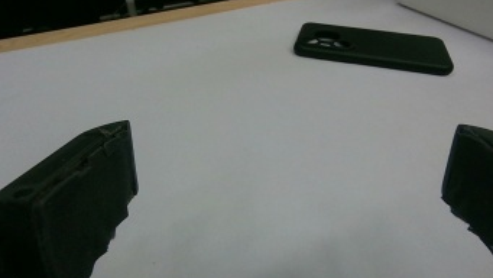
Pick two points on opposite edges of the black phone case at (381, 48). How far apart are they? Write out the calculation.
True size ~ 16.2 cm
Opposite edges: (298, 37), (450, 58)
Size in pixels = sqrt((450 - 298)**2 + (58 - 37)**2) = 153 px
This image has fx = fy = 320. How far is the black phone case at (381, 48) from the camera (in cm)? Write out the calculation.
Depth = focal length * true size / size in pixels = 320 * 16.2 / 153 = 33.9 cm
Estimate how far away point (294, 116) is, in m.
0.262
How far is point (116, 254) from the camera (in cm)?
16.8
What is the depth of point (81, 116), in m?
0.258
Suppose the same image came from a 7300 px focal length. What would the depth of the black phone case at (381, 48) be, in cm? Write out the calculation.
Depth = focal length * true size / size in pixels = 7300 * 16.2 / 153 = 772.9 cm
